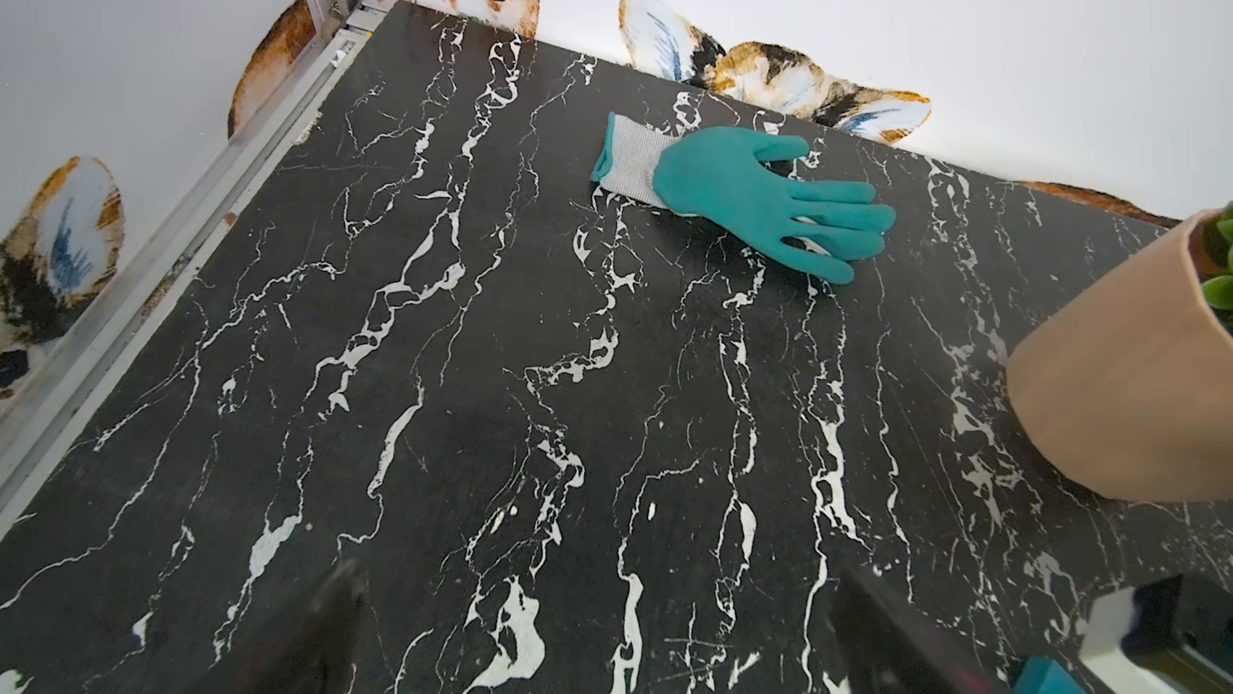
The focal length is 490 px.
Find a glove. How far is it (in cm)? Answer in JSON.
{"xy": [712, 180], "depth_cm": 35.1}
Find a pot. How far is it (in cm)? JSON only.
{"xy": [1142, 398], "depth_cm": 24.8}
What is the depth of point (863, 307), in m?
0.351
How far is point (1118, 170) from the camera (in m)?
0.451
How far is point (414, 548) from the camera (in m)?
0.240
